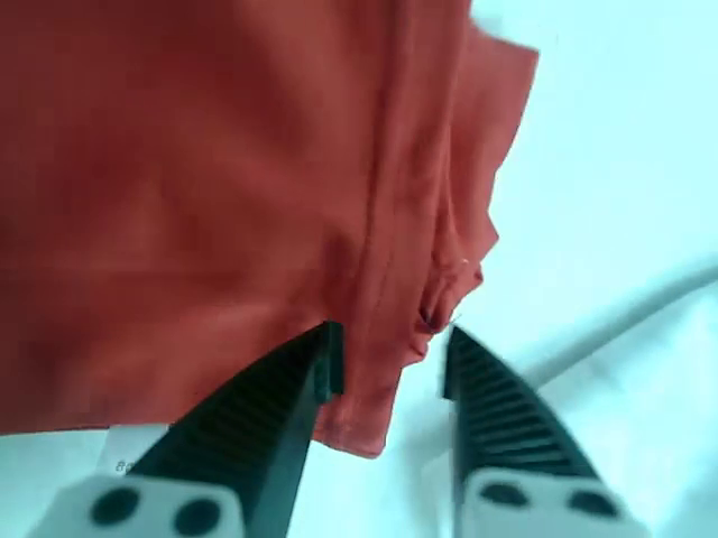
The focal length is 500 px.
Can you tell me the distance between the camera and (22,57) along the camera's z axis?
12.7cm

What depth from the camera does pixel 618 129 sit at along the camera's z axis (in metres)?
0.147

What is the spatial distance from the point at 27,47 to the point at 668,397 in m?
0.210

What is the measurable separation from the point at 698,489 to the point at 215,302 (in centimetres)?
17.0

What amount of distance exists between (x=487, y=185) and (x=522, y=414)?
2.90 inches

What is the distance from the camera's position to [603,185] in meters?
0.152

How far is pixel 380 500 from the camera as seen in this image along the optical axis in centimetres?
18.0

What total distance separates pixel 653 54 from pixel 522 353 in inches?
3.78

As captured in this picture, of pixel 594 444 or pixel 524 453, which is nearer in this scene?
pixel 524 453

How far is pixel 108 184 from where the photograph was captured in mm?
136

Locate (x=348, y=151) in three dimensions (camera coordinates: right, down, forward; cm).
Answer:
(-0.6, -3.2, 13.8)

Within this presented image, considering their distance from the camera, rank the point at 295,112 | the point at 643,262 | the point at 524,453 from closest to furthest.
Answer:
the point at 524,453 < the point at 295,112 < the point at 643,262

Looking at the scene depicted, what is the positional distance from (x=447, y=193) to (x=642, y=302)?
0.076 meters

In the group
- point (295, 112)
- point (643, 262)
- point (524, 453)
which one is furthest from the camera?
point (643, 262)

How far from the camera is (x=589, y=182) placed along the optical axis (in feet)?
0.497

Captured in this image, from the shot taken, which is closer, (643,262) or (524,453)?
(524,453)

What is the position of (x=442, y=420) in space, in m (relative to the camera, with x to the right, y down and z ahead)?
(0.025, 0.051, 0.172)

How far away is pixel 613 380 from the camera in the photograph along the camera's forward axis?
0.165 m

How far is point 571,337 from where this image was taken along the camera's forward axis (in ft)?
0.545

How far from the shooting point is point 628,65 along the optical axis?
14.2cm

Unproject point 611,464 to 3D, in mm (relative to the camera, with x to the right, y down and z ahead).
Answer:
(80, 65, 168)

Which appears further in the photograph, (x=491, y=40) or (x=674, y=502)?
(x=674, y=502)

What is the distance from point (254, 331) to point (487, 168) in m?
0.082
